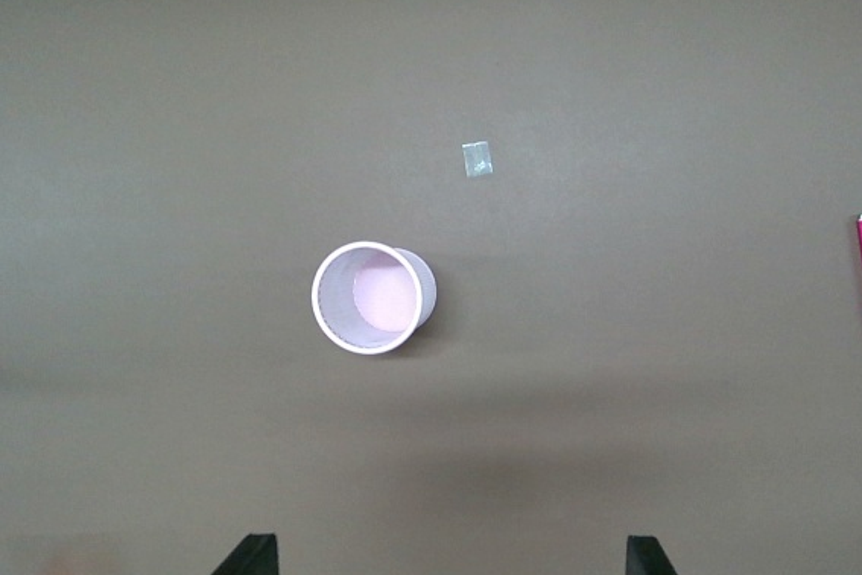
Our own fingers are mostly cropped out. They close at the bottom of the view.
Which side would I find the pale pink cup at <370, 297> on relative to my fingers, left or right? Left.
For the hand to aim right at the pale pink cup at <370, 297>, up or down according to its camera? I'd say up.
